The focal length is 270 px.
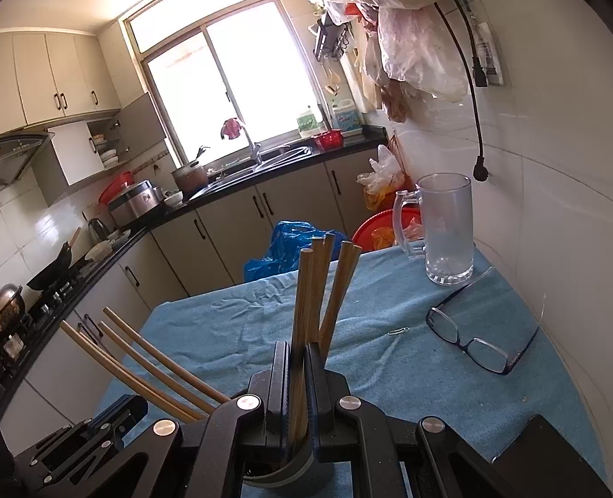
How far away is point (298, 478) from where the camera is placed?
143 mm

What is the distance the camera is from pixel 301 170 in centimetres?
131.3

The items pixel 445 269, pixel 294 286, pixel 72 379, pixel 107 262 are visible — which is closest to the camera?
pixel 445 269

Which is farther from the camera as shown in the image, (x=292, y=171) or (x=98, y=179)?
(x=98, y=179)

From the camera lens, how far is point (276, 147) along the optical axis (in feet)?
5.692

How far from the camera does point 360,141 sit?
1.278m

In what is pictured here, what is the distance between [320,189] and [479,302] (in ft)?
3.671

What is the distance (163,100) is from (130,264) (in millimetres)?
1318

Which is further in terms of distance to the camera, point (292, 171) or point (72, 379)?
point (292, 171)

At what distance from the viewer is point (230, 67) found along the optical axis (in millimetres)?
1563

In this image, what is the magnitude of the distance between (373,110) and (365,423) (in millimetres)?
1472

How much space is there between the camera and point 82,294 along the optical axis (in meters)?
0.848

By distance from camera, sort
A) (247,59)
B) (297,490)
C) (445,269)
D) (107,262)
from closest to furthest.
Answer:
(297,490)
(445,269)
(107,262)
(247,59)

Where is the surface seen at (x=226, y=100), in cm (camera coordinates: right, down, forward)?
(-55.1, -109.3, 167.7)

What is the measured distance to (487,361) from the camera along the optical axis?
0.233 meters

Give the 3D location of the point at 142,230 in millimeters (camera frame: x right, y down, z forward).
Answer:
(-957, -131, 1371)

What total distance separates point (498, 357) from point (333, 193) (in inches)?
47.45

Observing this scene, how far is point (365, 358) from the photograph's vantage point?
11.87 inches

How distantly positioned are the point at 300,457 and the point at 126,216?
1.672 metres

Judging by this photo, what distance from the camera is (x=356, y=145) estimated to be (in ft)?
4.116

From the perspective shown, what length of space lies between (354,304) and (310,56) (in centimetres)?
174.6

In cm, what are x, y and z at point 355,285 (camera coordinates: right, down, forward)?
(8.0, 5.9, 43.3)

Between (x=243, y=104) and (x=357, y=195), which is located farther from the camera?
(x=243, y=104)
